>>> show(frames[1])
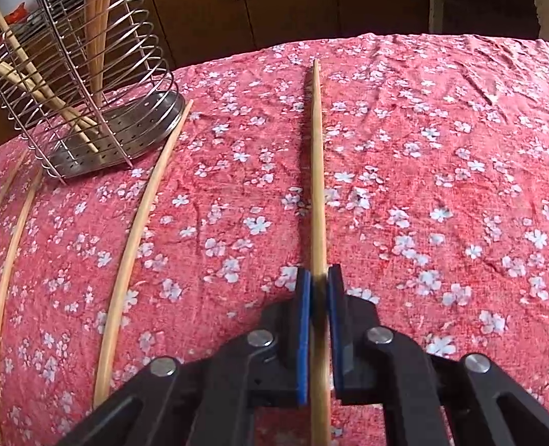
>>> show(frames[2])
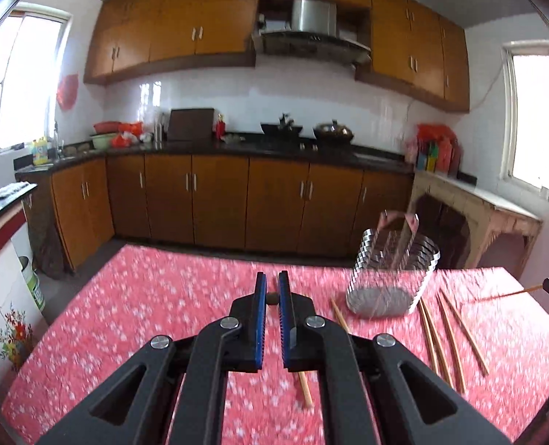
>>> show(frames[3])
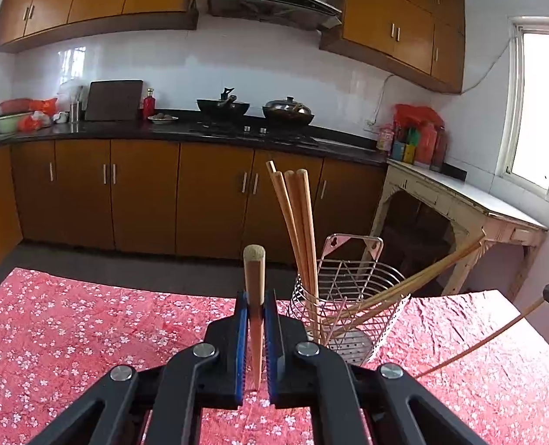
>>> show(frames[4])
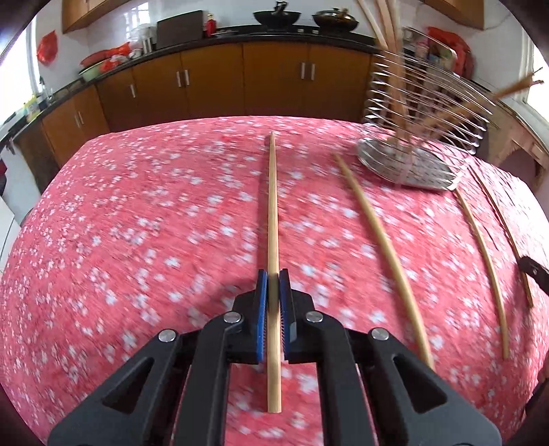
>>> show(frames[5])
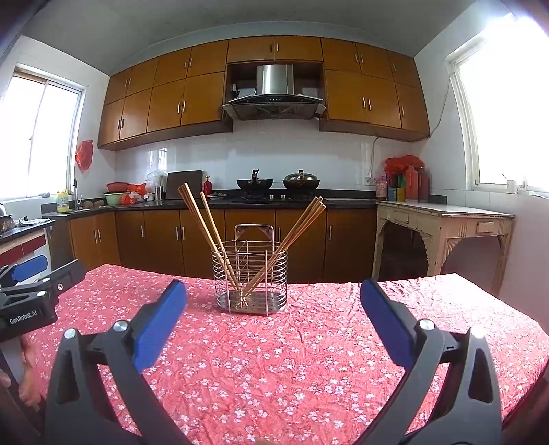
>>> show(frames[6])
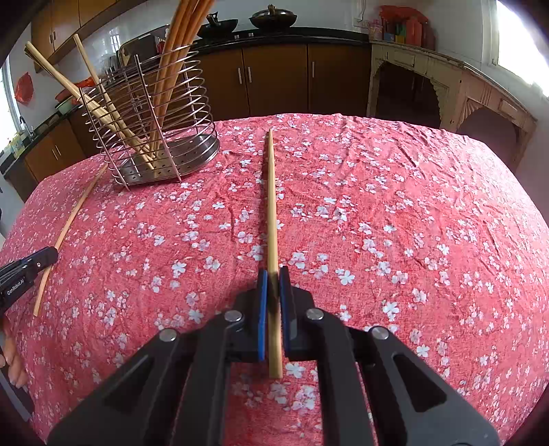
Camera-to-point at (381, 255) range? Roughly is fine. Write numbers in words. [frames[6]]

Thirteen centimetres

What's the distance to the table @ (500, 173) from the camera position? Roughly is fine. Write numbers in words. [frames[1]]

Fourteen centimetres

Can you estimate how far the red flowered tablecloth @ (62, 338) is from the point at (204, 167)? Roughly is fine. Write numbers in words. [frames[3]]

One hundred thirteen centimetres

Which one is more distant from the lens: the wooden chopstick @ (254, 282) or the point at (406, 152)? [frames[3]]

The point at (406, 152)

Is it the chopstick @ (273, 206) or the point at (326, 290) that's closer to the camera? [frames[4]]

The point at (326, 290)

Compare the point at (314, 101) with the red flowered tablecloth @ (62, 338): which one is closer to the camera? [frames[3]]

The red flowered tablecloth @ (62, 338)

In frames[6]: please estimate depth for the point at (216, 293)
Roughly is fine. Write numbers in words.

Twelve centimetres

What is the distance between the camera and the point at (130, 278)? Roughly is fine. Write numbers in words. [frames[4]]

Twelve centimetres

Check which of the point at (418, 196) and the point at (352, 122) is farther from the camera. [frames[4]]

The point at (352, 122)

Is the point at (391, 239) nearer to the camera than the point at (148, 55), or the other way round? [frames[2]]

The point at (391, 239)

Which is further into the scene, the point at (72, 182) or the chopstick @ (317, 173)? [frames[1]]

The point at (72, 182)

